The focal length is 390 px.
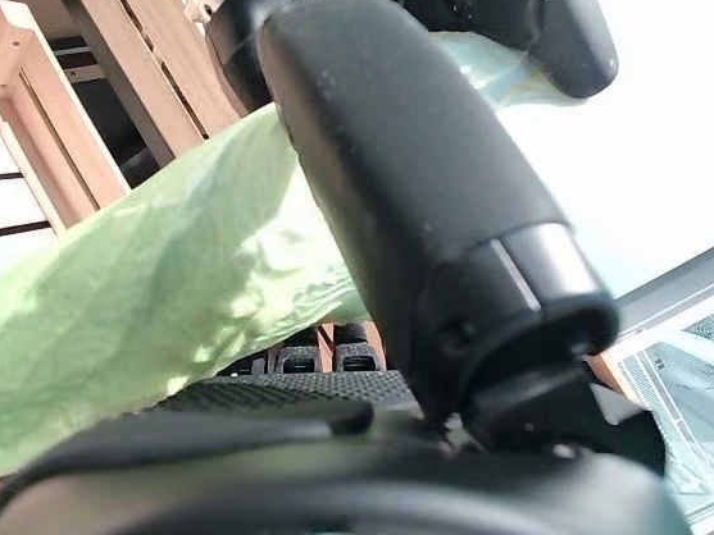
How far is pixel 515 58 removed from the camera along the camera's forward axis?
0.137m

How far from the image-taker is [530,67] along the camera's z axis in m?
0.137

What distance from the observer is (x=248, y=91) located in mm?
163

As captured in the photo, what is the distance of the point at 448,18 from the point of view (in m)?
0.147
